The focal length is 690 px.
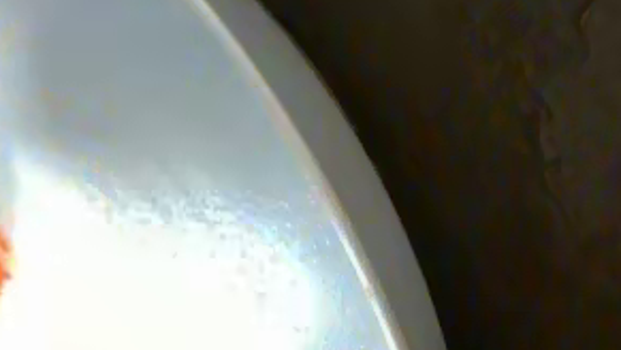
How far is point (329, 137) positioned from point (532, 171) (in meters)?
0.025

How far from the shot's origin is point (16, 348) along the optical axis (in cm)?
17.3

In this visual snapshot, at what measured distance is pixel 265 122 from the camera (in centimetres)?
10.3

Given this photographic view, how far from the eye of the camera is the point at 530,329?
87 millimetres

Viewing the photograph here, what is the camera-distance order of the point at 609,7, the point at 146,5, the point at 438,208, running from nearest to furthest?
1. the point at 609,7
2. the point at 438,208
3. the point at 146,5

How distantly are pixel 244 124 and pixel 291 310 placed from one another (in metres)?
0.030

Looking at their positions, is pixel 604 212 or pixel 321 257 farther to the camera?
pixel 321 257

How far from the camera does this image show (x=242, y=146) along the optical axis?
108 mm

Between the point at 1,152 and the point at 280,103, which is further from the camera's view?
the point at 1,152

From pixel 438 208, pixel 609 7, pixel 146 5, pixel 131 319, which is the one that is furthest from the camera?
pixel 131 319

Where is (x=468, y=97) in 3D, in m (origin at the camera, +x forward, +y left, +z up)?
(0.084, -0.020, 0.010)

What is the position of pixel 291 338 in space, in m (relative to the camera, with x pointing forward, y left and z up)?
(0.113, 0.003, -0.026)

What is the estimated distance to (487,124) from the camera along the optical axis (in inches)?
3.29

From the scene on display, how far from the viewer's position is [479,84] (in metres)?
0.083

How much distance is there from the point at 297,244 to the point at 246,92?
2.3 cm

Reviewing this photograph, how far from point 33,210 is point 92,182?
0.022m

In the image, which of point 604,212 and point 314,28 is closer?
point 604,212

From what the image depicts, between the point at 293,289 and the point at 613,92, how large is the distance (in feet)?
0.191

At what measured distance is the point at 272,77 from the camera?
87 millimetres

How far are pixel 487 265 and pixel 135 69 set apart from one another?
6.6cm

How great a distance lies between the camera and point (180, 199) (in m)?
0.122

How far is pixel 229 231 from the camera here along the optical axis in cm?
11.6

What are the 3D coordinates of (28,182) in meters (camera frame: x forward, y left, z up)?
(0.150, 0.054, -0.002)
